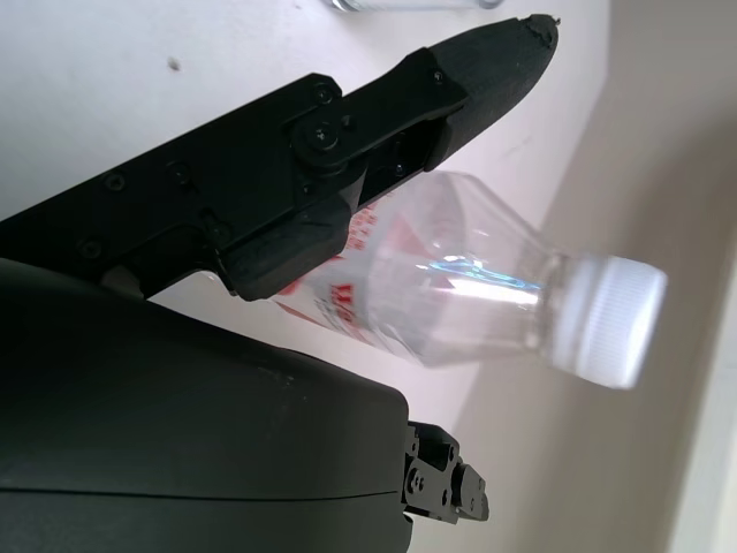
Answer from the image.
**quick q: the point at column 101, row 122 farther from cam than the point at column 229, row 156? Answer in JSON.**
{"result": true}

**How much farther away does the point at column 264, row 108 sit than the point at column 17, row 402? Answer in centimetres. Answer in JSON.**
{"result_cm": 3.7}

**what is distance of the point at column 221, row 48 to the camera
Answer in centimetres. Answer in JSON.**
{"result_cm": 18.8}

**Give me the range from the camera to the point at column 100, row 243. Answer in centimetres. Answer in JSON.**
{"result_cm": 6.8}

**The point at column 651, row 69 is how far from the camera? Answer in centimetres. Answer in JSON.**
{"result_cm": 85.5}

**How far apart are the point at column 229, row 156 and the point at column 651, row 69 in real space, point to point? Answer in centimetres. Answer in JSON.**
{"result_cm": 102.2}

